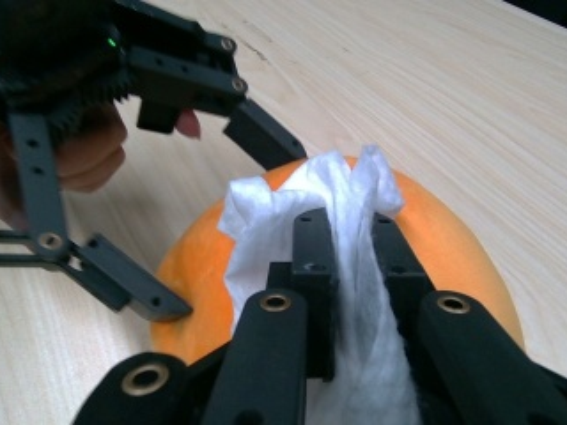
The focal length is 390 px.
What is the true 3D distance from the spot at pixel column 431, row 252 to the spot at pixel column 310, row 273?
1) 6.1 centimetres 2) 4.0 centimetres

1

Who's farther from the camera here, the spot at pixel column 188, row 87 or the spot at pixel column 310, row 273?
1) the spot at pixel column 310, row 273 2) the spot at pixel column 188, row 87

2

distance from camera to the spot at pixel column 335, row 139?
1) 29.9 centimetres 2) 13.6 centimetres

1

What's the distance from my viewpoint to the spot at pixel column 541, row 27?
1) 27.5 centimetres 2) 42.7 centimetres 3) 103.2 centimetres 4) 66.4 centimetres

2

